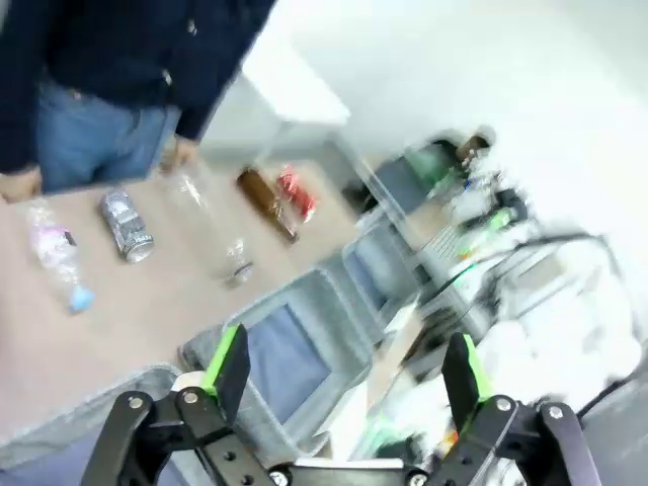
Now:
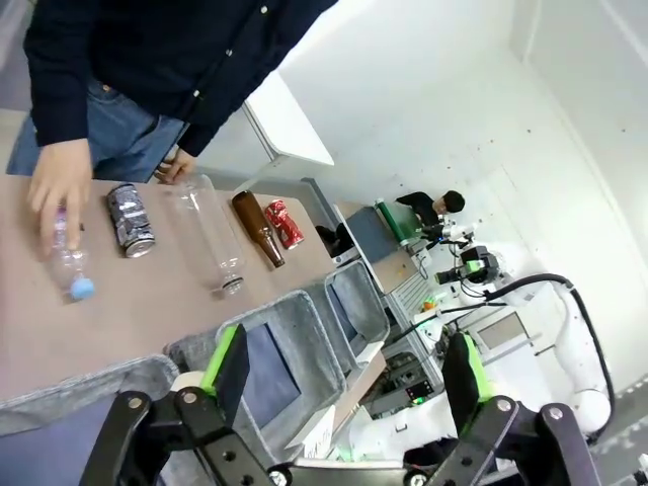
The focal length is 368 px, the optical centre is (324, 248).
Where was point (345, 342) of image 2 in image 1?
[371, 314]
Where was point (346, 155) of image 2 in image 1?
[362, 112]
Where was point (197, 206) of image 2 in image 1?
[197, 195]
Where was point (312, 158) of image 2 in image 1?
[322, 121]
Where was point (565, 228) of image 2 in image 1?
[594, 161]
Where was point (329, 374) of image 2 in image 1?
[357, 349]
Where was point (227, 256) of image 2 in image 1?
[233, 243]
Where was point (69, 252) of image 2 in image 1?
[64, 267]
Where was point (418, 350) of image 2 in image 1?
[457, 305]
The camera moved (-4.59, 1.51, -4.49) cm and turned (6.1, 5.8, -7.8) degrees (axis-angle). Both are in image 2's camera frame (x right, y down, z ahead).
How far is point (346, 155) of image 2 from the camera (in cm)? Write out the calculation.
Same point in image 1: (362, 112)
Lens distortion: too large to triangulate
Depth by eye ≈ 350.6 cm
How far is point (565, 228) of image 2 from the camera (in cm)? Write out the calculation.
Same point in image 1: (594, 161)
Lens distortion: too large to triangulate
Depth by eye ≈ 272.9 cm
